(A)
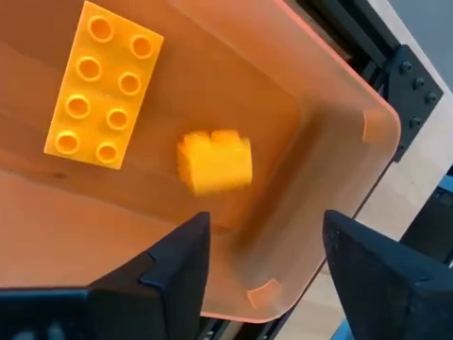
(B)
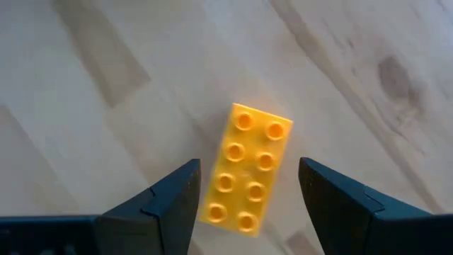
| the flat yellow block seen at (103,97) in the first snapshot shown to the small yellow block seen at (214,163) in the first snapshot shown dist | 5.9 cm |
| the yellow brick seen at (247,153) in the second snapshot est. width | 3.0 cm |
